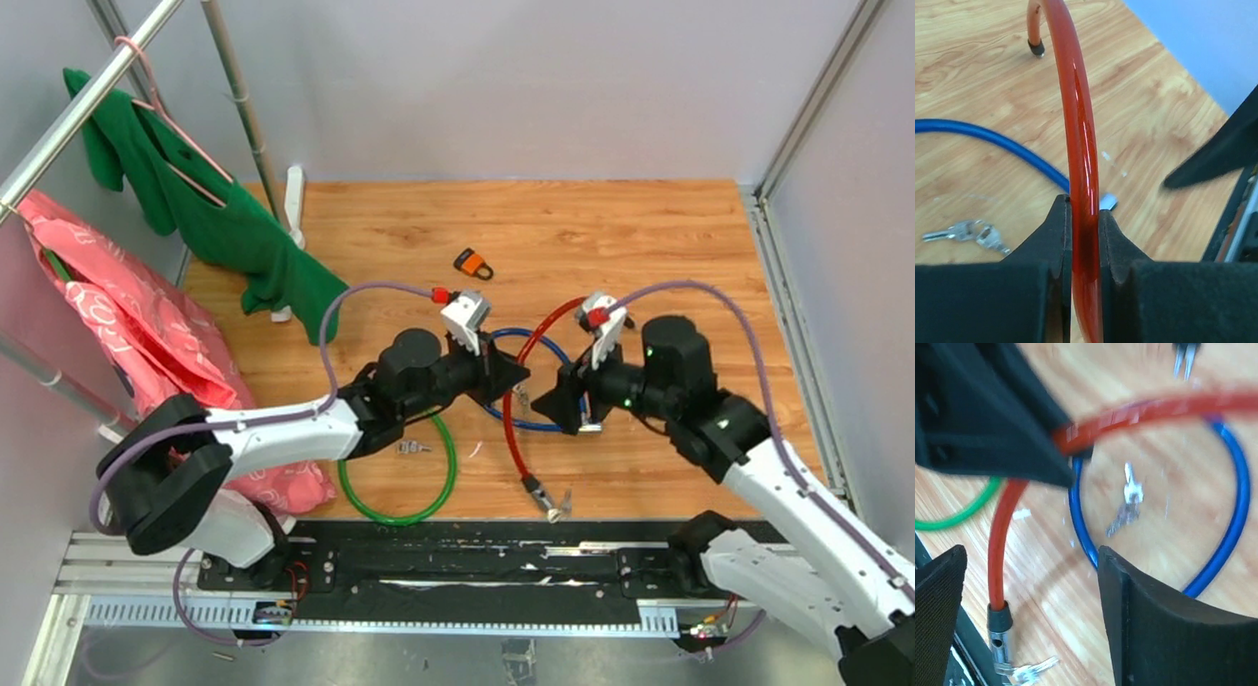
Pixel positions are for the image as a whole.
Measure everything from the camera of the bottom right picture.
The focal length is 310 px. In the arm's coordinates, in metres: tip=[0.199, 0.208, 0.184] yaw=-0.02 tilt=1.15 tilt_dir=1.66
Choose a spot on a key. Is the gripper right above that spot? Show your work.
Key: pixel (1030, 670)
Where the gripper would land: (1078, 577)
Gap right in the picture ≈ -0.050 m
Gap up in the picture ≈ -0.090 m
Picture right, in the arm's axes = (cos(yaw), sin(yaw)) = (cos(-0.02), sin(-0.02)) = (1.000, -0.020)
Picture up, in the arm's axes = (-sin(yaw), cos(yaw)) = (0.020, 1.000)
Move = gap right × picture right + gap up × picture up = -0.050 × (1.000, -0.020) + (-0.090) × (0.020, 1.000) = (-0.052, -0.089) m
New position = tip + move = (0.199, 0.208) + (-0.052, -0.089) = (0.147, 0.119) m
Length of the move = √((-0.052)² + (-0.089)²) = 0.103 m
Lined up (within 0.02 m)? 0.103 ≥ 0.02, so no
